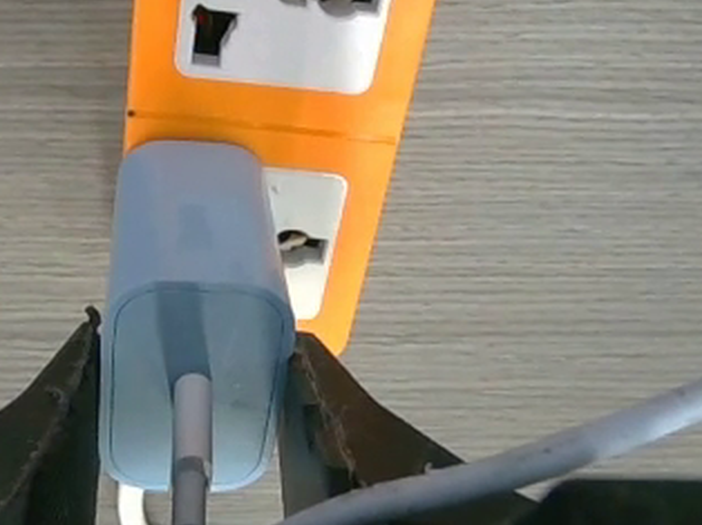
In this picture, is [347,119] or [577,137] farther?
[577,137]

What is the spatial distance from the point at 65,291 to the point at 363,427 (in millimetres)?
124

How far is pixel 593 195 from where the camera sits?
0.209m

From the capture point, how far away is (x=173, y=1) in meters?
0.136

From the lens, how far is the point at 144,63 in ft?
0.462

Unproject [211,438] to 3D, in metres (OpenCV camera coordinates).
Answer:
(-0.019, 0.024, 0.119)

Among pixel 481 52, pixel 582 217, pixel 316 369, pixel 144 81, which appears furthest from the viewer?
pixel 582 217

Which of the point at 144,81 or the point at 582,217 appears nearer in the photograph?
the point at 144,81

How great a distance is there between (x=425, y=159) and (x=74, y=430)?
0.120 m

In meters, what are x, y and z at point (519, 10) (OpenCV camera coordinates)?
(0.033, -0.051, 0.180)

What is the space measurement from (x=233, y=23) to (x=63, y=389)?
0.067 meters

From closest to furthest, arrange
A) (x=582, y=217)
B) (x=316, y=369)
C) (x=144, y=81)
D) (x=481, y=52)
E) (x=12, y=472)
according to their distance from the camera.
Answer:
(x=12, y=472)
(x=316, y=369)
(x=144, y=81)
(x=481, y=52)
(x=582, y=217)

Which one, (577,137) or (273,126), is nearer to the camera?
(273,126)

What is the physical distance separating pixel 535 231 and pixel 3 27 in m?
0.127

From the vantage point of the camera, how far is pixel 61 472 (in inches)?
3.24

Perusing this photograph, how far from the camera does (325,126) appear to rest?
0.498ft

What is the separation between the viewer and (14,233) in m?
0.191

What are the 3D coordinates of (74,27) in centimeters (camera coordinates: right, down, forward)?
(-5.4, -4.6, 16.6)

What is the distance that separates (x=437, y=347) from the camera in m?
0.229

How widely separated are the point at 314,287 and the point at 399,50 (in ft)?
0.155

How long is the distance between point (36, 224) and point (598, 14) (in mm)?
127

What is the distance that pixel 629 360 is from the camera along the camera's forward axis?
0.241 meters

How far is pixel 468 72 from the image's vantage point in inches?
7.35
